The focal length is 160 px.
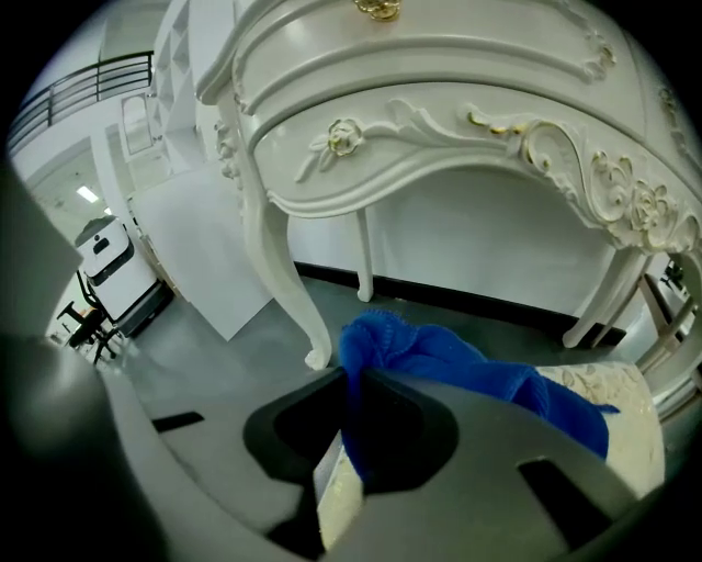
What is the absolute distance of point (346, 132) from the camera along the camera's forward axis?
0.294 ft

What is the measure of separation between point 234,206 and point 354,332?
0.818 metres

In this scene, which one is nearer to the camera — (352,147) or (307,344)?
(352,147)

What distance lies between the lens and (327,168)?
0.114 metres

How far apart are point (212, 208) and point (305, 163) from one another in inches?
27.90

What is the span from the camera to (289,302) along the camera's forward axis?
0.333 metres

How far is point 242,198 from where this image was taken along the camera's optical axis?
0.211m

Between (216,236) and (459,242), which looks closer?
(459,242)

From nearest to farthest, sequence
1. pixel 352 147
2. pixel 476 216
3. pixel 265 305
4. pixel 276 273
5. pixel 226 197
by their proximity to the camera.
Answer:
pixel 352 147 < pixel 276 273 < pixel 476 216 < pixel 226 197 < pixel 265 305

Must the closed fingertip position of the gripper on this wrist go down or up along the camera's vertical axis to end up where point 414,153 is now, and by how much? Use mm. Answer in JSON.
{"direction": "up", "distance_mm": 141}

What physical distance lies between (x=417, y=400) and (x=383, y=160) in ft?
0.472

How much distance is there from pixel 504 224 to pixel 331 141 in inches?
21.99

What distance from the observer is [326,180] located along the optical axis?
0.401 feet

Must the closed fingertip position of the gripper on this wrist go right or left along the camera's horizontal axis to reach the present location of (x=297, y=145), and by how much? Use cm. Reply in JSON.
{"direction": "left", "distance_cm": 4.0}

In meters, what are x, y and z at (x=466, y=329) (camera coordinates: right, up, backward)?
(0.439, -0.175, -0.564)

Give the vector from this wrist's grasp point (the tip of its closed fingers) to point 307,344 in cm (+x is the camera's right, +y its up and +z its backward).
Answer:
(-18.5, -19.1, -54.3)

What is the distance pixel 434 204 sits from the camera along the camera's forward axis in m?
0.467

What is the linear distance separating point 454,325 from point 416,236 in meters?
0.379

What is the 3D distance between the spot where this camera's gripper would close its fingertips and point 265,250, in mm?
229

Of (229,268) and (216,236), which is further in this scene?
(229,268)

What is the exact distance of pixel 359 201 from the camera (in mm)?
127

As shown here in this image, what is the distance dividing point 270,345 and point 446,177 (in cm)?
91.0

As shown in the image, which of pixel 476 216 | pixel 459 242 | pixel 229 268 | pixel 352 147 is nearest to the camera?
pixel 352 147

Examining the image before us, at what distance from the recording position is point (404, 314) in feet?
2.233

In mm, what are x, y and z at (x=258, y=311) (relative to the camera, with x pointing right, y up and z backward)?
(-527, -144, -833)

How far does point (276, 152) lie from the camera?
0.124 metres

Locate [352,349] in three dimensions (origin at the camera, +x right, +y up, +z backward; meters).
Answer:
(-0.001, -0.044, -0.109)
